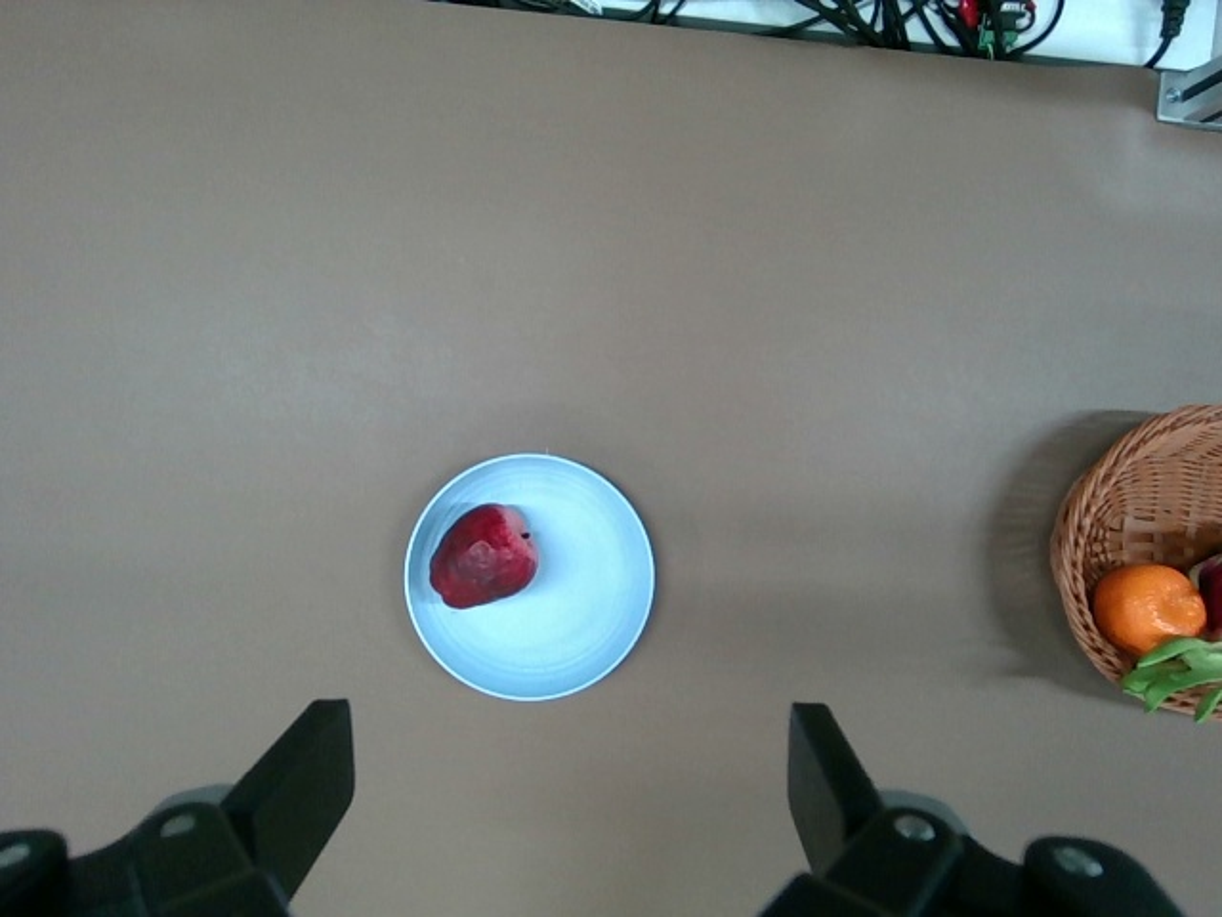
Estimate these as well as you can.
Suppose the dark red apple at pixel column 485, row 562 and the blue plate at pixel column 541, row 644 traded containers that were each made to measure. Which would end up not fitting, the dark red apple at pixel column 485, row 562 or the blue plate at pixel column 541, row 644?
The blue plate

To slide the orange fruit at pixel column 1148, row 602 horizontally in the image until it touches the dark red apple at pixel column 485, row 562, which way does the orange fruit at pixel column 1148, row 602 move, right or left?
Left

If the wrist camera were rolled a half turn about its viewing axis before the shot, which side of the orange fruit at pixel column 1148, row 602 would the dark red apple at pixel column 485, row 562 appear on, right or left?
Right

Claim one says the dark red apple at pixel column 485, row 562 is the smaller object; claim two says the blue plate at pixel column 541, row 644 is the smaller object. Which is wrong, claim two or claim one?
Claim two

